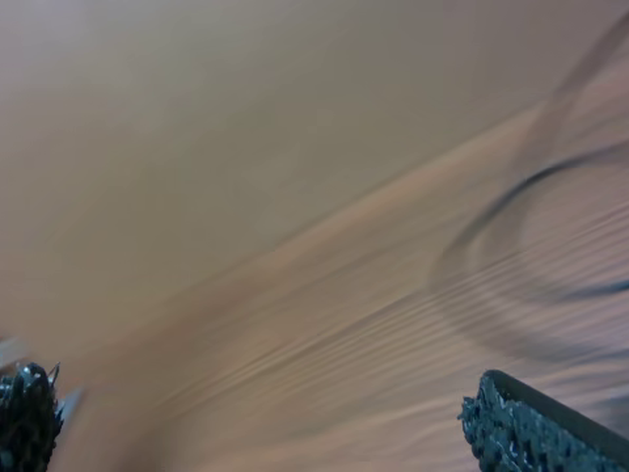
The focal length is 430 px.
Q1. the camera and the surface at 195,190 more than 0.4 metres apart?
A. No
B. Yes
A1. B. Yes

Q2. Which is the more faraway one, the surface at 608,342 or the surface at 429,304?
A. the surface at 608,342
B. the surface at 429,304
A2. B. the surface at 429,304

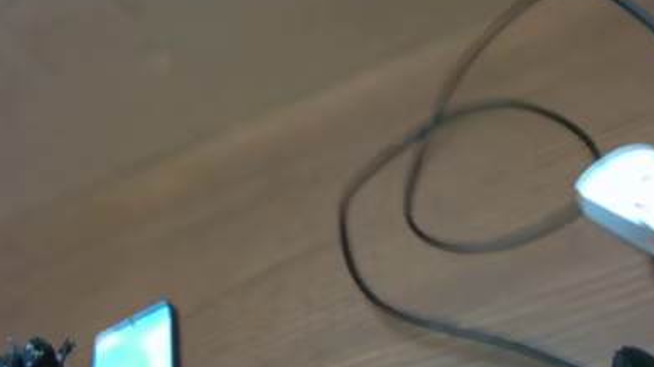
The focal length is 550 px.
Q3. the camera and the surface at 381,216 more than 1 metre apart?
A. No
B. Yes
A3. A. No

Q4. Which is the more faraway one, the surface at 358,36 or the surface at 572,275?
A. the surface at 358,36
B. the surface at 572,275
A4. A. the surface at 358,36

